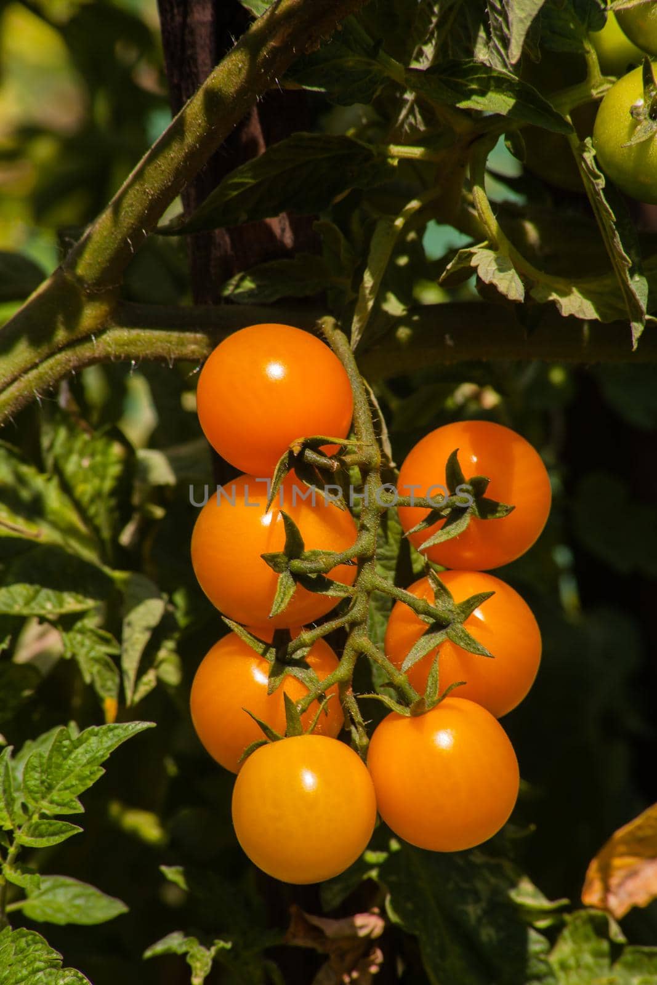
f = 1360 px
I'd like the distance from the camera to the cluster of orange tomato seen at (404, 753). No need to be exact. Approx. 242mm.
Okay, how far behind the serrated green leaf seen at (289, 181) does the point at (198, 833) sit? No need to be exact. Approx. 85mm.
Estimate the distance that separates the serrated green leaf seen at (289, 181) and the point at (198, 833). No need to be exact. Approx. 178mm.
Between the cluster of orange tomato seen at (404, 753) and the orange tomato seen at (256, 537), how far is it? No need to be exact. Approx. 47mm.
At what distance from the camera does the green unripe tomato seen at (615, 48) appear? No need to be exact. Approx. 278mm.
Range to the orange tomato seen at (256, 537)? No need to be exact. Approx. 248mm.
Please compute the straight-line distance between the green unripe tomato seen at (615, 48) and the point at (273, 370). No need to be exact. Approx. 101mm.
